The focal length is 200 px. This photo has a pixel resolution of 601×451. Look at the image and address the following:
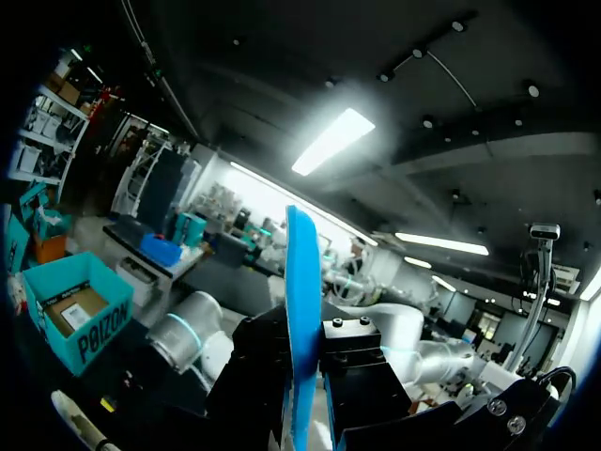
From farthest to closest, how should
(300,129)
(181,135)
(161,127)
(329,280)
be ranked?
(181,135) > (161,127) > (300,129) > (329,280)

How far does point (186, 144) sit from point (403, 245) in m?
7.250

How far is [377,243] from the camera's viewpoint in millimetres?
5657

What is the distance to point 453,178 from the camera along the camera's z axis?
2.370m

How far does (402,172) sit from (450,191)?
1020mm

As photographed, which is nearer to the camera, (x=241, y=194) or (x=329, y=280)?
(x=329, y=280)

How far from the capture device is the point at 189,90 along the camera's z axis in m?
3.083

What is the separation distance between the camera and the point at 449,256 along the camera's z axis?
472.1 cm

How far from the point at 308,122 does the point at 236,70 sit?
159.1 centimetres

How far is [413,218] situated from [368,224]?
5.013 feet

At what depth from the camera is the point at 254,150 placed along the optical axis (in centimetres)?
512.3

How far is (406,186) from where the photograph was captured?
123.79 inches

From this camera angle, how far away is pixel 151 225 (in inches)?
56.50

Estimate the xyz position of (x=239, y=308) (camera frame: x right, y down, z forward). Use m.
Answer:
(-0.464, 0.542, 1.265)

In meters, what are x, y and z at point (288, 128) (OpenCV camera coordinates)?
(-0.335, -1.970, 3.439)

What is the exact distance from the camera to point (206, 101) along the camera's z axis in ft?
11.118

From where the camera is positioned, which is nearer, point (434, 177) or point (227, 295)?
point (227, 295)
